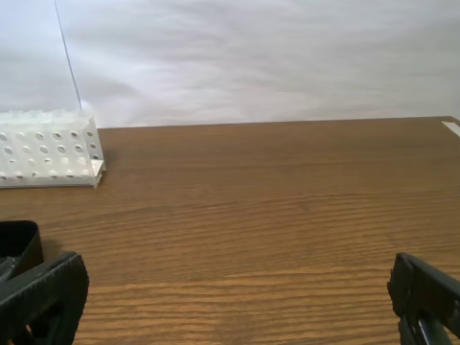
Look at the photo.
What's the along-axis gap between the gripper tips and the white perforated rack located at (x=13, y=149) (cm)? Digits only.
27.8

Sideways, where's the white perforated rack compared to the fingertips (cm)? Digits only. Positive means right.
-31.9

